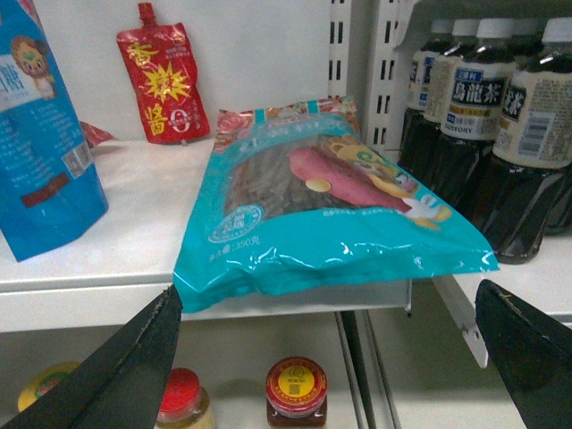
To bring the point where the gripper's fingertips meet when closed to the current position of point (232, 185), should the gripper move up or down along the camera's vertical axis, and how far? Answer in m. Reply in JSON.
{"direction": "up", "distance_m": 0.059}

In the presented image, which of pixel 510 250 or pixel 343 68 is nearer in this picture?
pixel 510 250

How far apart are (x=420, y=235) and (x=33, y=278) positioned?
275 millimetres

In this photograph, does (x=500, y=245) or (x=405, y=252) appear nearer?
(x=405, y=252)

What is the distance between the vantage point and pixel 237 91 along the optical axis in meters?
0.52

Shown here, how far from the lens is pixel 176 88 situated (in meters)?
0.49

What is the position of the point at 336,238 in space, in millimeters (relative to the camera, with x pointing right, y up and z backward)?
(27, -9, -227)

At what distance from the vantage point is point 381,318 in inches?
23.56

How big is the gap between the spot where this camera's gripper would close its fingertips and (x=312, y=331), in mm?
558

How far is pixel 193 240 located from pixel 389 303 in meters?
0.15

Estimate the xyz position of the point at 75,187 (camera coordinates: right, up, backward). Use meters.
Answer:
(-0.187, 0.032, -0.305)

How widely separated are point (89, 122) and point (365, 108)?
16.39 inches

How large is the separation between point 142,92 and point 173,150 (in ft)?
0.29

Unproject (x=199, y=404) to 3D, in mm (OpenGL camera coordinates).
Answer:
(-108, -207, -409)

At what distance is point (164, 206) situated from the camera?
0.36m

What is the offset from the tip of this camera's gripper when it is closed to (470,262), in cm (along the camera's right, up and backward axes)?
(10.1, -0.1, -12.0)

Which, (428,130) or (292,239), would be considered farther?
(428,130)

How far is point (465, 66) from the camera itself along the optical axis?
1.115 feet

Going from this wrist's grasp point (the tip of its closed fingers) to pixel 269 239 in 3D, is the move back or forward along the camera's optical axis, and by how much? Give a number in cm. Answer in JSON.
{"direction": "forward", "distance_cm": 13.4}

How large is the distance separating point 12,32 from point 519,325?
35.1 cm

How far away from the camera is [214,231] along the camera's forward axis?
0.27 m

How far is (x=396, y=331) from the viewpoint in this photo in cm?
58.8

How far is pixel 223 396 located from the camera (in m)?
0.51

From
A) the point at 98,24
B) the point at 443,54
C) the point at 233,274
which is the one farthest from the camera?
the point at 98,24

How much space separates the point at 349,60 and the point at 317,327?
0.44 m

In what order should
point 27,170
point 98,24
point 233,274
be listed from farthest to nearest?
point 98,24, point 27,170, point 233,274

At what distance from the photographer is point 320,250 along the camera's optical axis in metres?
0.22
